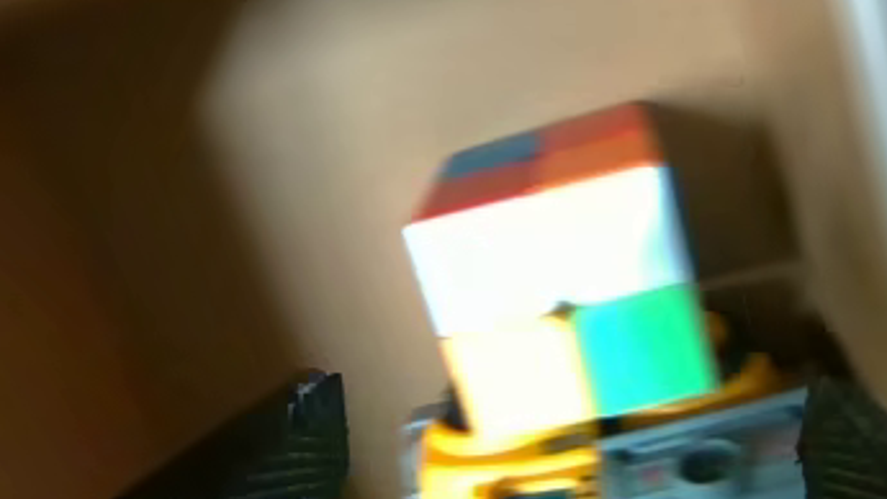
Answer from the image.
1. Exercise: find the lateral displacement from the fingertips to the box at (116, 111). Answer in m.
0.115 meters to the left
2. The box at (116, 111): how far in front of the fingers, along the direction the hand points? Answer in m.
Roughly 0.120 meters
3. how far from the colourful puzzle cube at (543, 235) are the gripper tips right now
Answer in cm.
Roughly 7.3 centimeters
